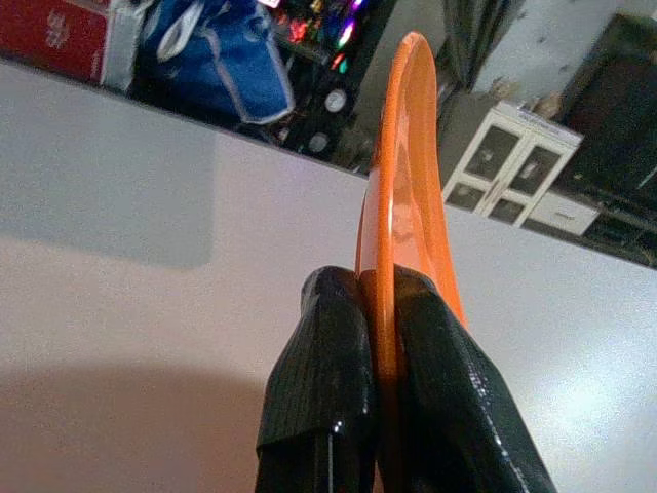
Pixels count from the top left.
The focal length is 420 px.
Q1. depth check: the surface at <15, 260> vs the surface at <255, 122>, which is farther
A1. the surface at <255, 122>

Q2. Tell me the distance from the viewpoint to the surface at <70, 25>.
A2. 57.3 cm

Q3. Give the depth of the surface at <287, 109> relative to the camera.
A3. 79.4 cm

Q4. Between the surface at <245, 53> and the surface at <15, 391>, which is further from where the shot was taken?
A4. the surface at <245, 53>

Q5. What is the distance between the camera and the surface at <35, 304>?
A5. 25.0 cm

